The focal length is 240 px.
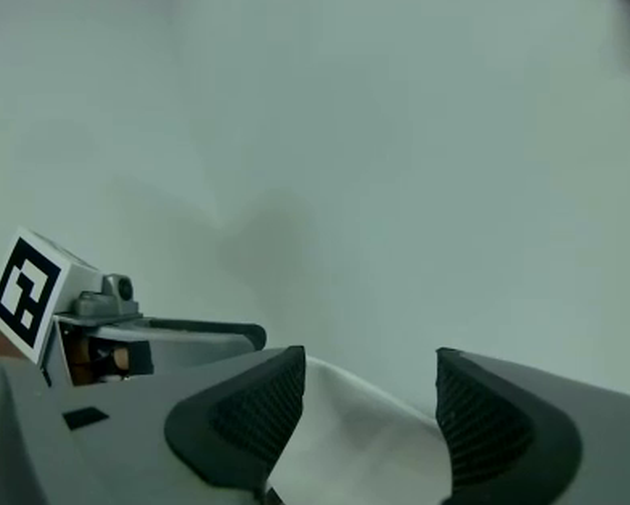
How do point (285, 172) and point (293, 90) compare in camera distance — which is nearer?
point (293, 90)

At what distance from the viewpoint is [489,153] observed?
0.773ft

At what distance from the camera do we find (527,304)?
0.270 m

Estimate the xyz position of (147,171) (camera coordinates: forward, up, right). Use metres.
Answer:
(0.674, 0.229, -0.521)

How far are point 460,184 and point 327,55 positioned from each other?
30.4 centimetres

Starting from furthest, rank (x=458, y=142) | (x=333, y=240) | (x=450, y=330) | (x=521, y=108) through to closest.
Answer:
(x=333, y=240) → (x=450, y=330) → (x=458, y=142) → (x=521, y=108)

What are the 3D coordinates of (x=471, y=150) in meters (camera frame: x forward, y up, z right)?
(0.249, 0.130, 0.196)

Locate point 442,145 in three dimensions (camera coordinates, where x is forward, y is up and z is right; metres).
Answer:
(0.273, 0.143, 0.167)

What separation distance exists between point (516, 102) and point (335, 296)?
48.7cm

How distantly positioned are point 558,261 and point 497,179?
142 millimetres

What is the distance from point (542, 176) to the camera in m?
0.201

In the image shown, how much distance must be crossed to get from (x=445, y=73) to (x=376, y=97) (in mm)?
108

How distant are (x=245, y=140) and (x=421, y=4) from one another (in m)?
0.467

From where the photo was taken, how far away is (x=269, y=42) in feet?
1.306

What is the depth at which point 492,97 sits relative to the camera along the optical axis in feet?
0.670

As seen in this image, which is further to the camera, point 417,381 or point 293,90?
point 417,381

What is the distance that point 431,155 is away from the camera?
0.949ft

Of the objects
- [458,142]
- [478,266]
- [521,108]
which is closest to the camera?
[521,108]

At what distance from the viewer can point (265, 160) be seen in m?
0.527

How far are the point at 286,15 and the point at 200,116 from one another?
38.7 cm

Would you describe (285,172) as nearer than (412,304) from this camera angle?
No

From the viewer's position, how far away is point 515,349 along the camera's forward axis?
308mm

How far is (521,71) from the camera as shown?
0.549 ft
